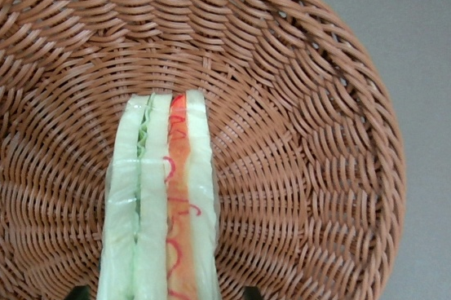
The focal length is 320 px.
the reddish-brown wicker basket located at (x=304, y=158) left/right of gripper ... right
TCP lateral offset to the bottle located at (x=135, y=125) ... no bottle in this image
